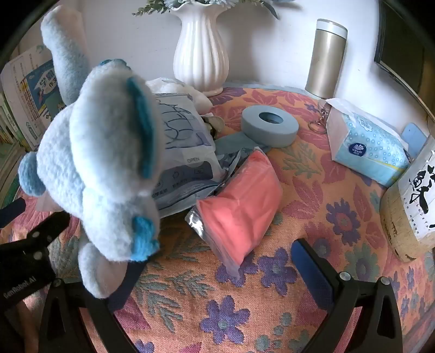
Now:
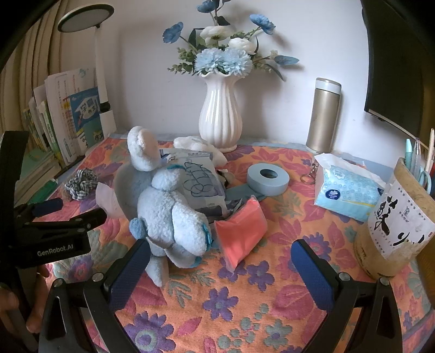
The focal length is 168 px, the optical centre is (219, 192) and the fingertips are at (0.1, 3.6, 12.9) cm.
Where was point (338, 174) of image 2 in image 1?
[365, 124]
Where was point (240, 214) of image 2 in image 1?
[241, 180]
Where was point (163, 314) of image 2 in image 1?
[149, 341]
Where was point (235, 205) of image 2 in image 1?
[231, 162]
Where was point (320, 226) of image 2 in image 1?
[344, 191]
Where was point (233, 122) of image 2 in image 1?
[218, 60]
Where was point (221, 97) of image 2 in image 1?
[201, 30]
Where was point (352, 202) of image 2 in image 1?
[379, 162]
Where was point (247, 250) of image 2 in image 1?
[258, 237]
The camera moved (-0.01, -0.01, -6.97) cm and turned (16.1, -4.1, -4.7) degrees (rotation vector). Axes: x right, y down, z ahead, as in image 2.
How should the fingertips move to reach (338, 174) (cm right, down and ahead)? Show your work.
Same point in image 1: (365, 124)
Lens distortion: too large to triangulate
Depth ≈ 18.3 cm
Right of the camera ≈ 16.0 cm
Down from the camera ≈ -2.5 cm
Offset = (right, down, depth) - fingertips = (16.0, -2.5, 18.3) - (0.1, 3.6, 12.9) = (15.9, -6.1, 5.4) cm
Between the fingers? no
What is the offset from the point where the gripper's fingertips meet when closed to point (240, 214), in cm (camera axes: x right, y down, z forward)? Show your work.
Same point in image 1: (241, 180)
Lens distortion: small
Corrected for the turn = (241, 180) rotated by (-16.1, 4.1, 4.7) degrees = (253, 230)
Parallax in y = 230 - 214 = 16 px
Pixels from centre = 230 - 192 = 38 px
Depth = (focal length × move down - pixels from centre × move ahead) / parallax = (168 × (-0.01) - 38 × (-6.97)) / 16 = (-1.68 - (-264.86)) / 16 = 263.18 / 16 = 16.4 cm
Right of the camera = (x - centre x) × depth / focal length = (240 - 219) × 16.4 / 168 = 2.0 cm
Down from the camera = (y - centre y) × depth / focal length = (214 - 192) × 16.4 / 168 = 2.1 cm
Offset = (right, down, depth) - fingertips = (2.0, 2.1, 16.4) - (0.1, 3.6, 12.9) = (1.9, -1.5, 3.5) cm
Between the fingers? no
